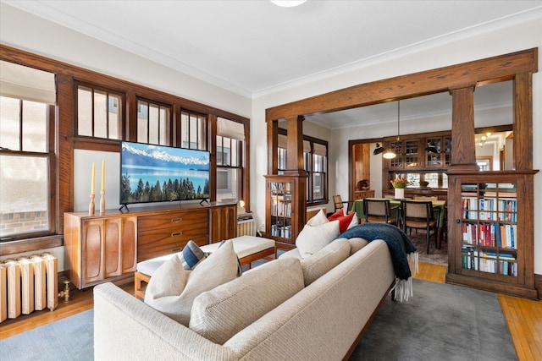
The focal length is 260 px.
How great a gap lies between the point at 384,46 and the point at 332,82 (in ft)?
3.06

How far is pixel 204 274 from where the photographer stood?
3.85 feet

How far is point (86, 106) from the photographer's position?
305cm

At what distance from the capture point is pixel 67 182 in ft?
9.29

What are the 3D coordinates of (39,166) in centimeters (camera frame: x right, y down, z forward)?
(-242, -14, 272)

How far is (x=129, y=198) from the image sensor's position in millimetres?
3117

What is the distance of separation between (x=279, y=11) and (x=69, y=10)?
2.16 meters

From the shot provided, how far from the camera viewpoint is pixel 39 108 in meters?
2.72

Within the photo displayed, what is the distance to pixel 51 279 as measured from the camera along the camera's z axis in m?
2.43

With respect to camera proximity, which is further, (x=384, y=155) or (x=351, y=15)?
(x=384, y=155)

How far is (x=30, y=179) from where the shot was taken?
2.66 meters

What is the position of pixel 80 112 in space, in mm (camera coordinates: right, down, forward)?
(-2189, -790, 3000)

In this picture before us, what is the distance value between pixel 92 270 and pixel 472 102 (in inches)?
180

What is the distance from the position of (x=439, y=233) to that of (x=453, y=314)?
2.44 meters

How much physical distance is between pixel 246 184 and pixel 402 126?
4.46m

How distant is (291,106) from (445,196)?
17.2 feet

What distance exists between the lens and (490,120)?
5.54m

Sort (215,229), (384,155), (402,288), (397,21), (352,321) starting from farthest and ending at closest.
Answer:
(384,155) → (215,229) → (397,21) → (402,288) → (352,321)

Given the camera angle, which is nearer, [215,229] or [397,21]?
[397,21]

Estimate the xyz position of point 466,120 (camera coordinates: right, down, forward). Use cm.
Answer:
(233, -72, 311)

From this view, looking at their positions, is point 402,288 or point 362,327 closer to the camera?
point 362,327

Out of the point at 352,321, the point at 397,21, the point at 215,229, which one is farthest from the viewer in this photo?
the point at 215,229

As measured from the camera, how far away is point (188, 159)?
380 centimetres
